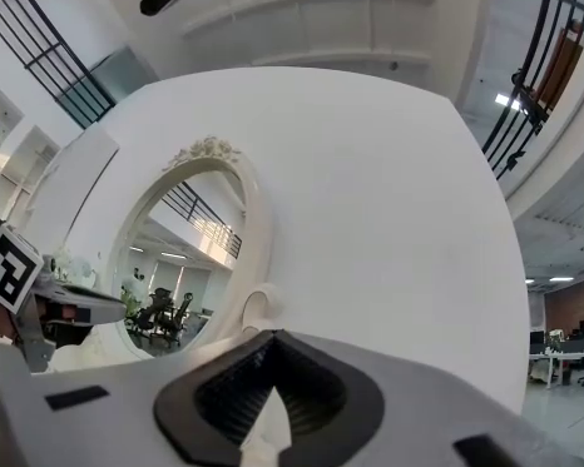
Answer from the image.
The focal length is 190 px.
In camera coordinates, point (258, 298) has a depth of 31.7 centimetres.
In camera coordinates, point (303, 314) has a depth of 34.5 centimetres.
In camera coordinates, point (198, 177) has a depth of 56.7 centimetres.
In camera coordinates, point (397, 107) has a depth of 59.8 centimetres.
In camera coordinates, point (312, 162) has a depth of 49.8 centimetres.
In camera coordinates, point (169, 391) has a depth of 4.4 centimetres.
